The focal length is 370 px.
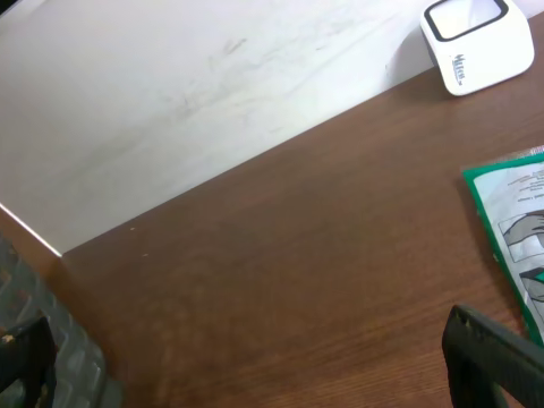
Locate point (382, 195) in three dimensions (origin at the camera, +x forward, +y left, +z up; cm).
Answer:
(39.0, -11.3, 0.9)

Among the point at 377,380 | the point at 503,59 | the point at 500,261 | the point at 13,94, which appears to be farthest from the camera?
the point at 13,94

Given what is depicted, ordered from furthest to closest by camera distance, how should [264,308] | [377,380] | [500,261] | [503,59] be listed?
[503,59], [264,308], [500,261], [377,380]

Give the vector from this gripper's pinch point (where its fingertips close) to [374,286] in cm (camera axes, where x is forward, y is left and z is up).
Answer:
(21.0, -9.1, -3.3)

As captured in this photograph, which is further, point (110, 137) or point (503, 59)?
point (110, 137)

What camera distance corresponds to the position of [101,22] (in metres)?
0.513

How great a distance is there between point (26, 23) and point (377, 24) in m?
0.512

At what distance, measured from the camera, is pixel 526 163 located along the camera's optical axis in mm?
312

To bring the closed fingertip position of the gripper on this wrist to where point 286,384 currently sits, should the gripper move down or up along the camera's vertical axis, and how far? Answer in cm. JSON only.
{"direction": "down", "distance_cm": 9.9}

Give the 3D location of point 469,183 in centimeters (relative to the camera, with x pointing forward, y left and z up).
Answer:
(33.2, -17.0, 1.8)

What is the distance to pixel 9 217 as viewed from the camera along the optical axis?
670mm

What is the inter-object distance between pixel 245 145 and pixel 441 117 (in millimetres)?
297

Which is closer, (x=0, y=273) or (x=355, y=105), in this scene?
(x=0, y=273)

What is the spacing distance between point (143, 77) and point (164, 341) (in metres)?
0.396

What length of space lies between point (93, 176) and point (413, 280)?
560 mm

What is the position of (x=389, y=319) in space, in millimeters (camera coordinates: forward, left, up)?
(276, -85, -84)

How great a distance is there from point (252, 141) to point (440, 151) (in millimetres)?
304

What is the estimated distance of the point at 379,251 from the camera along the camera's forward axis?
13.10 inches

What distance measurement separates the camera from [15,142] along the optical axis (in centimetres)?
59.8

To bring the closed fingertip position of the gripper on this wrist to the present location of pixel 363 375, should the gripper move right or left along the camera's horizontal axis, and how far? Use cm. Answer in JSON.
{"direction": "right", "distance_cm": 7.0}

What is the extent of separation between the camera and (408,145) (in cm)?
44.0

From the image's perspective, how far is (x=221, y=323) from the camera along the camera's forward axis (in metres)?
0.354

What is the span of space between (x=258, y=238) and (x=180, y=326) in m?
0.133

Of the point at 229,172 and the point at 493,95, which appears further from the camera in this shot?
the point at 229,172

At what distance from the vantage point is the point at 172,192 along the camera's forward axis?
2.155ft

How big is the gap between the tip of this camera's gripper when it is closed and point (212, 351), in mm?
260

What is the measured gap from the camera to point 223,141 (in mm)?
613
